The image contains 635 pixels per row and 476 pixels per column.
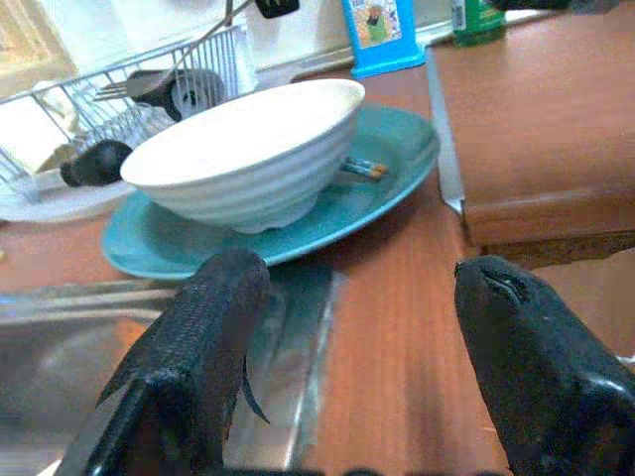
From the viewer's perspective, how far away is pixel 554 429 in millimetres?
61

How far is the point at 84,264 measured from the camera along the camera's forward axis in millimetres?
319

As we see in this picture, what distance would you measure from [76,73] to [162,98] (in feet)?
0.995

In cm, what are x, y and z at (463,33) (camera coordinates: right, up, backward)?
(20.3, 29.8, -56.4)

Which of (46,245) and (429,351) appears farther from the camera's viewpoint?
(46,245)

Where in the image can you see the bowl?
(248, 149)

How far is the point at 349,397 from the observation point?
0.159m

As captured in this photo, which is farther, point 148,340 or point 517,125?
point 517,125

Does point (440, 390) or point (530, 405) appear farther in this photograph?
point (440, 390)

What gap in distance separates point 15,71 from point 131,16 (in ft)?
0.807

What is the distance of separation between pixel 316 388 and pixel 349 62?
622mm

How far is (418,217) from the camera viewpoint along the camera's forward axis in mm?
246

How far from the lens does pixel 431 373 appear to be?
0.520 ft

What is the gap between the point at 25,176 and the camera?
47.1cm

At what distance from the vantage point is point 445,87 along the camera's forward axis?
0.449m

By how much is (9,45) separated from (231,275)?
2.509 ft

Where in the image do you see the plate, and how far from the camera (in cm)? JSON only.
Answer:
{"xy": [376, 189], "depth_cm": 27.2}

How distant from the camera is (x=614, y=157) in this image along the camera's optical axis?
25.4cm

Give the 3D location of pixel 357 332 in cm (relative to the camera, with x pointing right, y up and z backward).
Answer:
(1.7, -4.2, -18.5)
